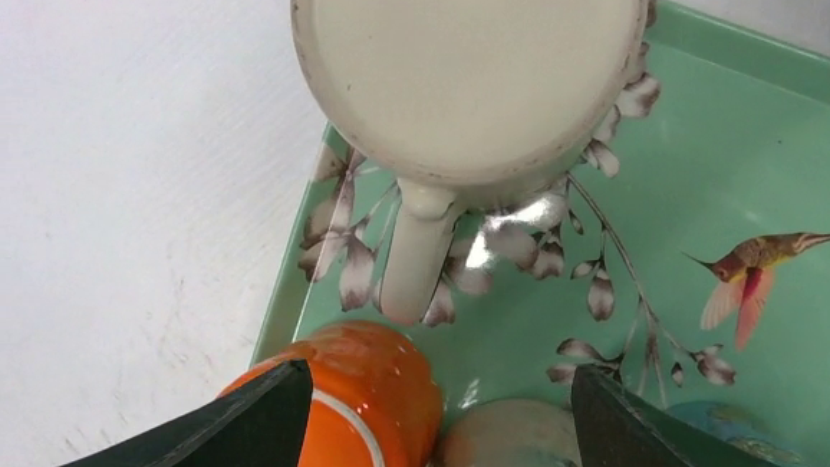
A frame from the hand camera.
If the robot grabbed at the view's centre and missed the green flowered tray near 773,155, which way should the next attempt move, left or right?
right
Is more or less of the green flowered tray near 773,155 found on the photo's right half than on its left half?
more
